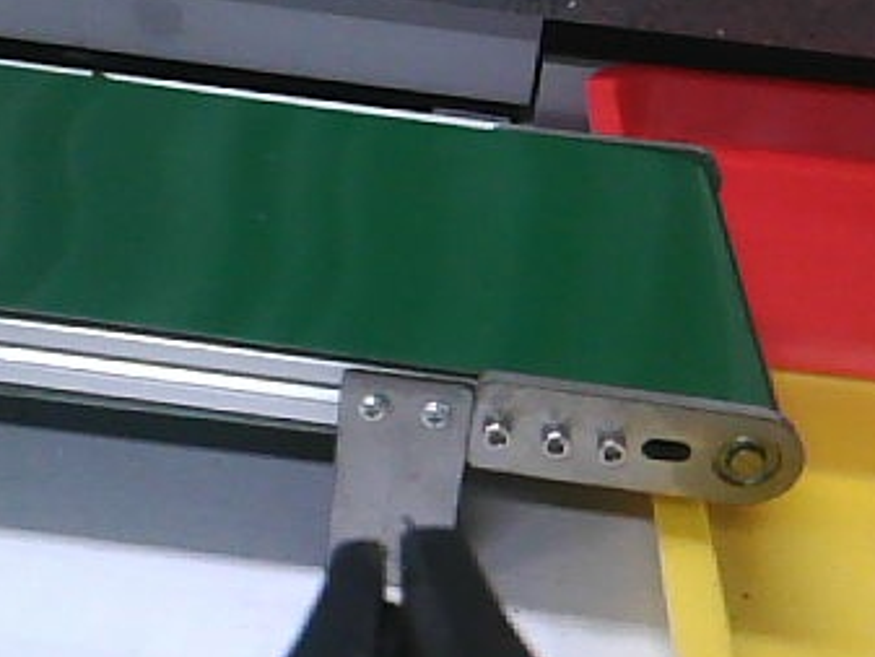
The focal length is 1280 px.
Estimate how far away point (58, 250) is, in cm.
35.0
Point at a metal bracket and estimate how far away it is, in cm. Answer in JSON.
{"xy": [403, 427], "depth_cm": 32.2}
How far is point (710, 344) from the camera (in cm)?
33.8
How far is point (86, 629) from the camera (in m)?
0.327
